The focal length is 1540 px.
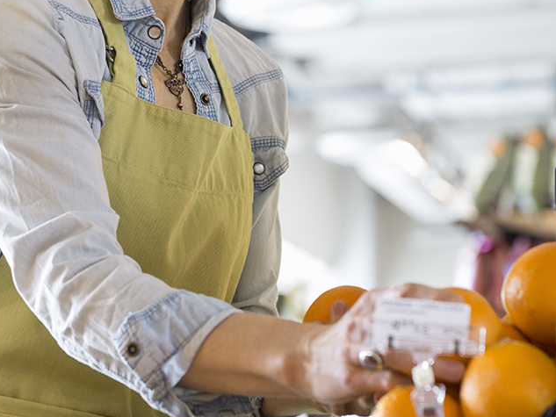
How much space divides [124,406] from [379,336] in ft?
2.05

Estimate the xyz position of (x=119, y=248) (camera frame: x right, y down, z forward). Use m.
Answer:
(-0.16, 0.04, 1.54)

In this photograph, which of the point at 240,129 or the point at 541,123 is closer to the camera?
the point at 240,129

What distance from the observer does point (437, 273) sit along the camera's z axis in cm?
1686

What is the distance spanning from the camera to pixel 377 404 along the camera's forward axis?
4.30 ft

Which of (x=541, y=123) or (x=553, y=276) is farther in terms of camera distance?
(x=541, y=123)

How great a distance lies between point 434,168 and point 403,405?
10616 mm

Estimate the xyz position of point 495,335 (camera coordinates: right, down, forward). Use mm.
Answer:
(192, 112, 1368)

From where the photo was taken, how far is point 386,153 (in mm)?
11909

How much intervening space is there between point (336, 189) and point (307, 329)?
13.8 meters

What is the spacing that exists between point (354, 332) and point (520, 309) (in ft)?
0.63

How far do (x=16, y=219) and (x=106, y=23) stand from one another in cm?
33

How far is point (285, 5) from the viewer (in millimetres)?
7299

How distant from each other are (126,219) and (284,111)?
0.36 metres

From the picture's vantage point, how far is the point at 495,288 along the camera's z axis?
5495mm

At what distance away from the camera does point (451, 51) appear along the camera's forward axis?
387 inches

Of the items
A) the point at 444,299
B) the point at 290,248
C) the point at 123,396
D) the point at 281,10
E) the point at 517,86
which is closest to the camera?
the point at 444,299

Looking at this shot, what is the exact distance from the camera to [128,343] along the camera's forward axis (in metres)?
1.44

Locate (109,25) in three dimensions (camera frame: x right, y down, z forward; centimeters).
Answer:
(-20, -21, 179)

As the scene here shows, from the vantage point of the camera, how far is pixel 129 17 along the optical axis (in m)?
1.81

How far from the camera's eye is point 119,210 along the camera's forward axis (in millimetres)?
1776

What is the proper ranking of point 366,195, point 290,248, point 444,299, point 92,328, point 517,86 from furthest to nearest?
point 366,195, point 290,248, point 517,86, point 92,328, point 444,299
